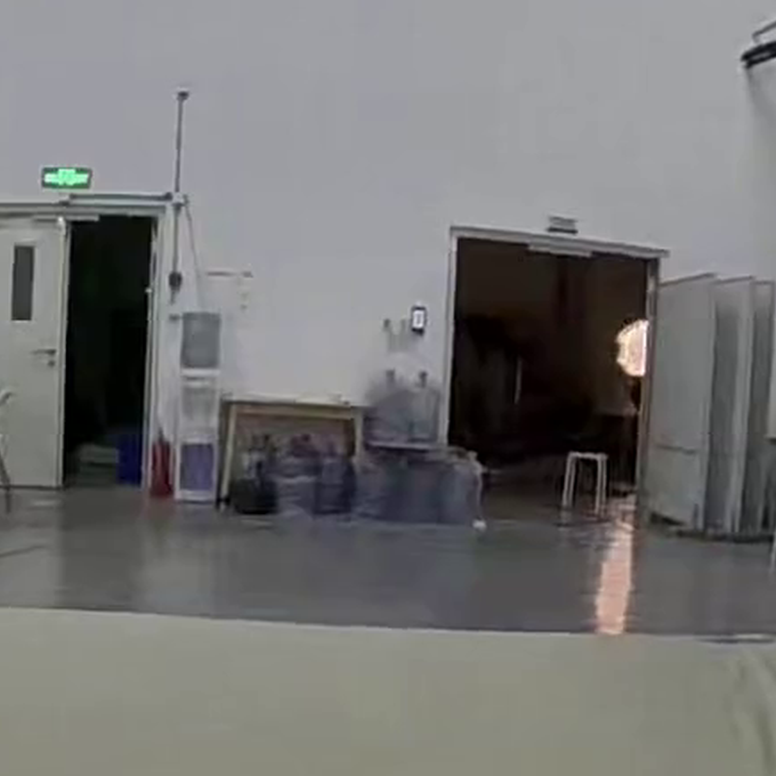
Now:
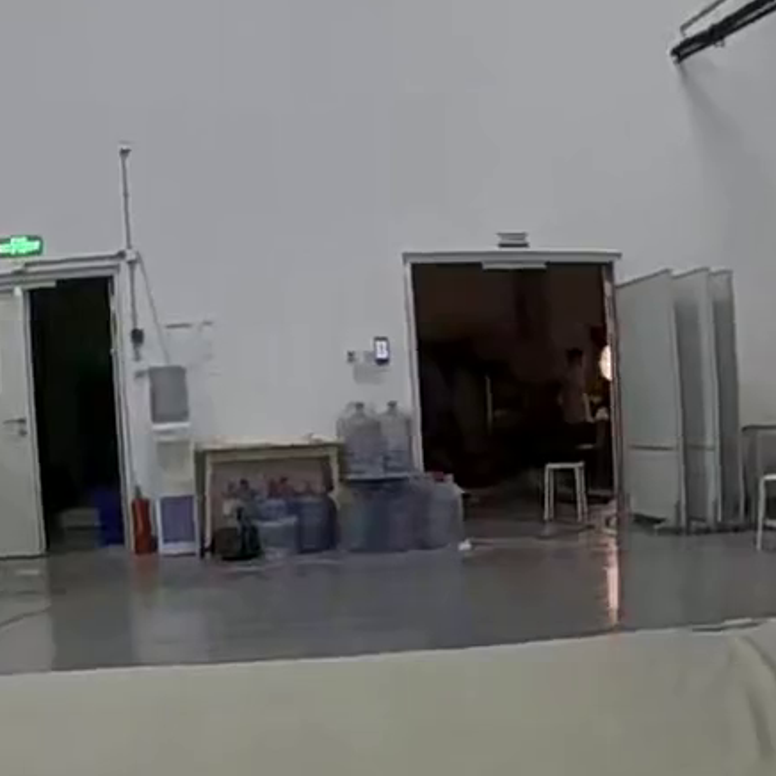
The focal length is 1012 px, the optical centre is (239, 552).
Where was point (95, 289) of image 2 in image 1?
[138, 228]
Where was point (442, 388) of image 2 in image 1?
[473, 365]
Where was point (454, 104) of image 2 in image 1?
[518, 84]
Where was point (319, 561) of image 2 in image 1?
[333, 523]
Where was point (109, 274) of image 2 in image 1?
[154, 215]
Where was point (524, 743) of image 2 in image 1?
[531, 736]
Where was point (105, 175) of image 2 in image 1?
[160, 116]
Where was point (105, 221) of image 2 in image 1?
[155, 162]
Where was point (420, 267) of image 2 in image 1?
[466, 242]
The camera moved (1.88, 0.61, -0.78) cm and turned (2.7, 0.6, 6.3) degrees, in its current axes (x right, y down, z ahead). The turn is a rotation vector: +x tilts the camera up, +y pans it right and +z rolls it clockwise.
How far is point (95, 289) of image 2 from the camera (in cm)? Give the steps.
In image 1: (138, 228)
Lens distortion: too large to triangulate
Estimated depth ≈ 714.1 cm
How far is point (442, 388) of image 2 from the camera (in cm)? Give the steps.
In image 1: (473, 365)
Lens distortion: small
Without the rotation = (473, 365) rotated by (-2.7, -0.6, -6.3) degrees = (441, 391)
Parallax in y = 391 - 388 = 3 px, too small to triangulate
Estimated depth ≈ 752.0 cm
